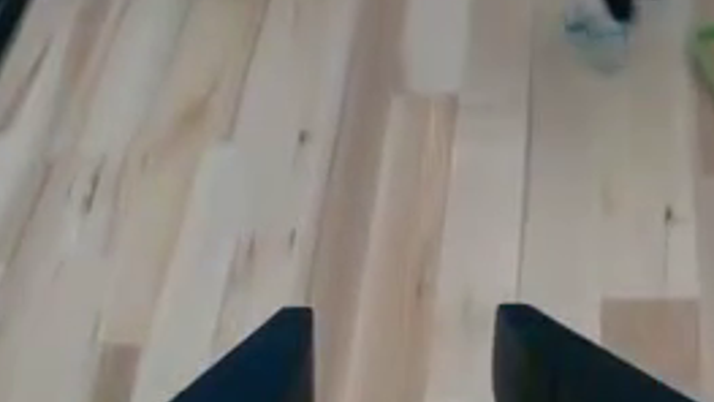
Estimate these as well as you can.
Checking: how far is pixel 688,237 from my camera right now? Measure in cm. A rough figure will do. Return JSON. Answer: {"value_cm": 46}
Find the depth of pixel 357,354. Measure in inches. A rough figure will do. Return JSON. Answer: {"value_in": 19}
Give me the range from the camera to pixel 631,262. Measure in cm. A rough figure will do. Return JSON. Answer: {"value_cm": 47}
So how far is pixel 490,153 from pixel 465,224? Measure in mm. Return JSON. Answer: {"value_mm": 50}
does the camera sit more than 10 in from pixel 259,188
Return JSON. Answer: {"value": true}
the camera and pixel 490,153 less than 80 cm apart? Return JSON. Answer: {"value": true}
